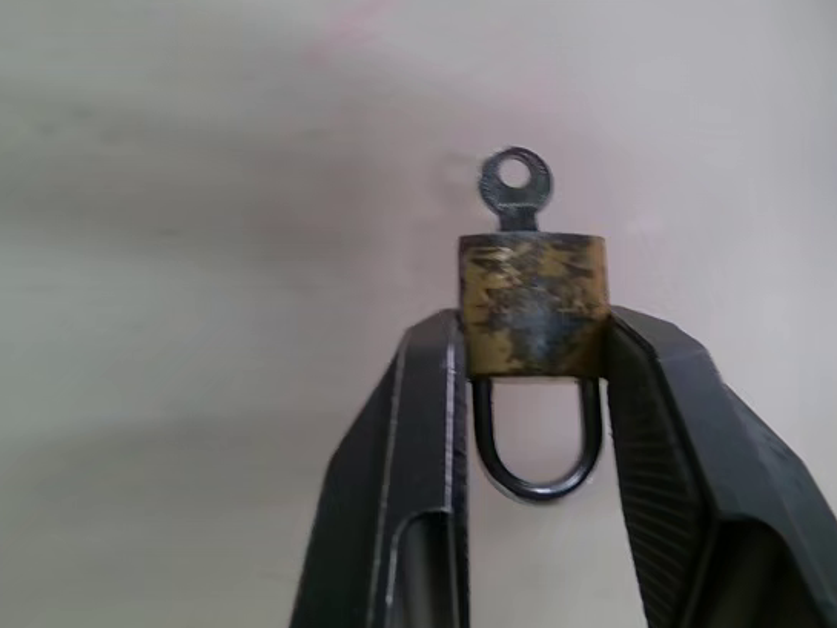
The brass padlock at [533, 287] is how far from the camera? Answer in inches. A rough figure will do. The z-distance from the camera to the brass padlock at [533, 287] is 4 in.
Tell me if the brass padlock at [533, 287] would slide into a 2 in opening without touching the sides. Yes
